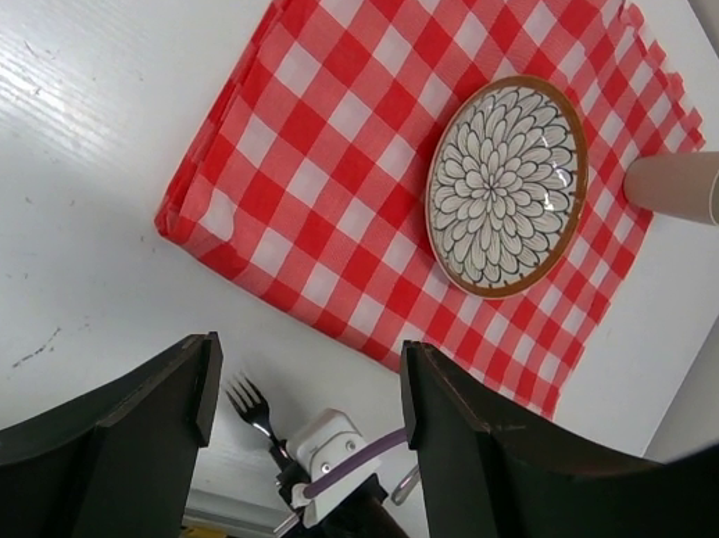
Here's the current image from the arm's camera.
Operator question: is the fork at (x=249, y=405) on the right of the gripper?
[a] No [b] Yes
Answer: a
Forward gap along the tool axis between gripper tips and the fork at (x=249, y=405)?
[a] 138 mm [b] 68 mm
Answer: a
